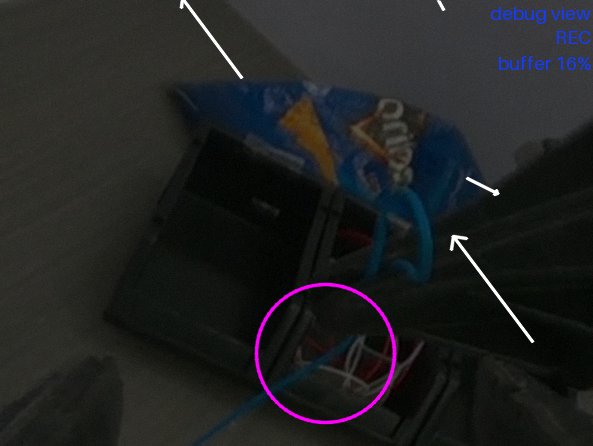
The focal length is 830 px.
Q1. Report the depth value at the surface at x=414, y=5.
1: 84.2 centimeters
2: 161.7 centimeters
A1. 1: 84.2 centimeters

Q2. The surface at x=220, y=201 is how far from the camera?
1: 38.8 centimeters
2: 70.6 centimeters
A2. 2: 70.6 centimeters

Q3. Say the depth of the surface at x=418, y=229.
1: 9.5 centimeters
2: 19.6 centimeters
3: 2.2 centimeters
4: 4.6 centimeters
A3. 2: 19.6 centimeters

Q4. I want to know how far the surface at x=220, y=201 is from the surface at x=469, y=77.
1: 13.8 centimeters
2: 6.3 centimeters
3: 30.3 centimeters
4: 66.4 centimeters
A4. 3: 30.3 centimeters

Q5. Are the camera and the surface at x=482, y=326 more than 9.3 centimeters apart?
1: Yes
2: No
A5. 1: Yes

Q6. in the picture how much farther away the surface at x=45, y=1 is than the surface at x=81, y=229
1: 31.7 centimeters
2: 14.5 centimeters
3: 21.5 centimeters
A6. 2: 14.5 centimeters

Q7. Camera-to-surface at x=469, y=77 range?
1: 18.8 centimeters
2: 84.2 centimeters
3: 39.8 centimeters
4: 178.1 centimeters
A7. 2: 84.2 centimeters

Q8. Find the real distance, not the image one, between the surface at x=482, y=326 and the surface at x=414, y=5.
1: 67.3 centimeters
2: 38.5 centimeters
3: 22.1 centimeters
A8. 1: 67.3 centimeters

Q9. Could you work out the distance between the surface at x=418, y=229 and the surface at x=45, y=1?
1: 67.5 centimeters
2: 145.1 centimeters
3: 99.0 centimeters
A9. 1: 67.5 centimeters

